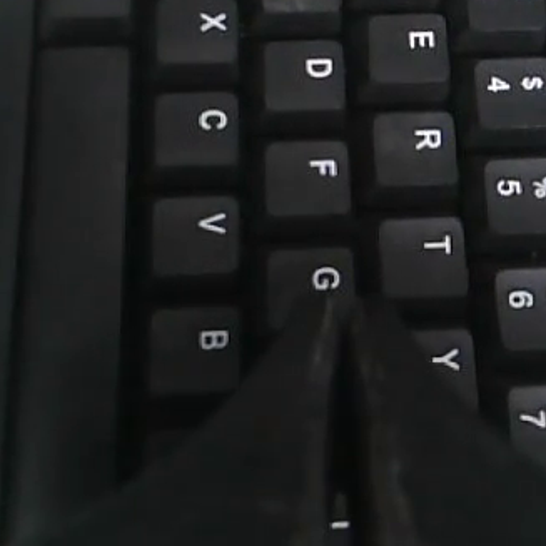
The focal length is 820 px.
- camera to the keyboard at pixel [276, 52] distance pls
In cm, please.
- ~14.8 cm
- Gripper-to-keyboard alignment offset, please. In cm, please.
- 1.1 cm left / 4.1 cm up
